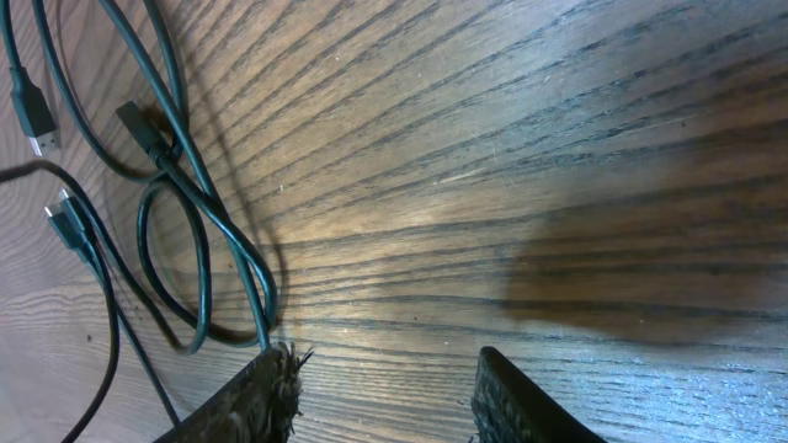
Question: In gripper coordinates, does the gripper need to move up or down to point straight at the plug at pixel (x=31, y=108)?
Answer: up

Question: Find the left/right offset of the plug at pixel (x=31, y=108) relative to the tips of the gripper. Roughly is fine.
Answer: left by 20cm

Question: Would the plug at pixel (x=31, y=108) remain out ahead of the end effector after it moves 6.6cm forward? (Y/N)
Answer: Y

